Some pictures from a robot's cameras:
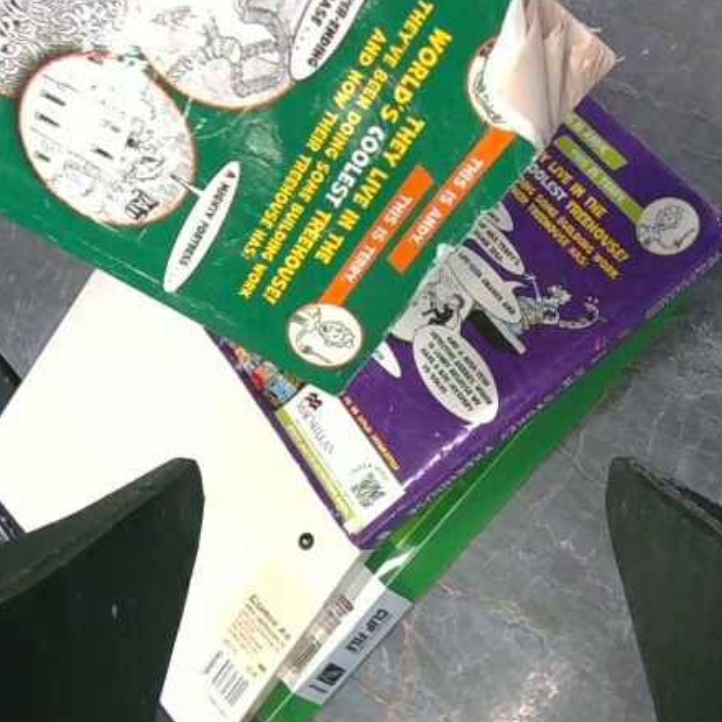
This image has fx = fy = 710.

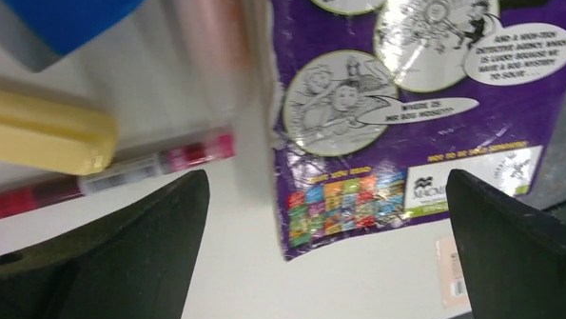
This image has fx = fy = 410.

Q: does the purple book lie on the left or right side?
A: right
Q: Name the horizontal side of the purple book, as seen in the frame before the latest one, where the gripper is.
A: left
